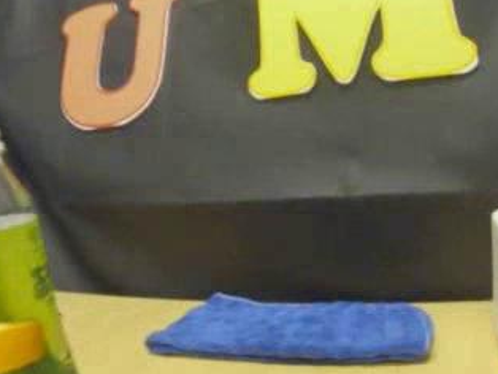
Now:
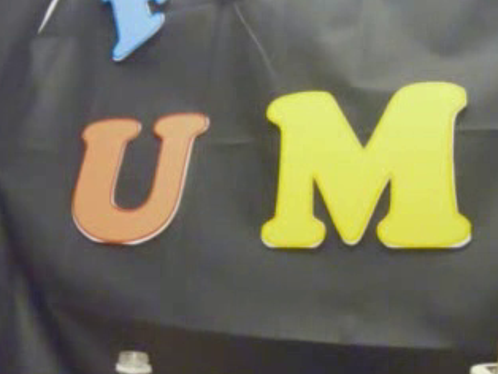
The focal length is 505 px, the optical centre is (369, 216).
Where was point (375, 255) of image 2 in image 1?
[373, 93]
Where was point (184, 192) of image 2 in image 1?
[166, 60]
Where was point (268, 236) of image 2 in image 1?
[256, 88]
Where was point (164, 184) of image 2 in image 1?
[145, 57]
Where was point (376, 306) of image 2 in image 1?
[380, 149]
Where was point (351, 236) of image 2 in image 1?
[344, 74]
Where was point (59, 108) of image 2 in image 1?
[37, 12]
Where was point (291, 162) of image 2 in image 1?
[270, 7]
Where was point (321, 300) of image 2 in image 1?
[318, 149]
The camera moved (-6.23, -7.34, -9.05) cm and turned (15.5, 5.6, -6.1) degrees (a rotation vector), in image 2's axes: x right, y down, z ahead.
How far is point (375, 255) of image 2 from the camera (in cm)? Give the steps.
In image 1: (373, 93)
Lens distortion: too large to triangulate
Depth by eye ≈ 79.9 cm
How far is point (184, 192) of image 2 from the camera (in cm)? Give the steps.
In image 1: (166, 60)
Lens distortion: too large to triangulate
Depth by eye ≈ 89.6 cm
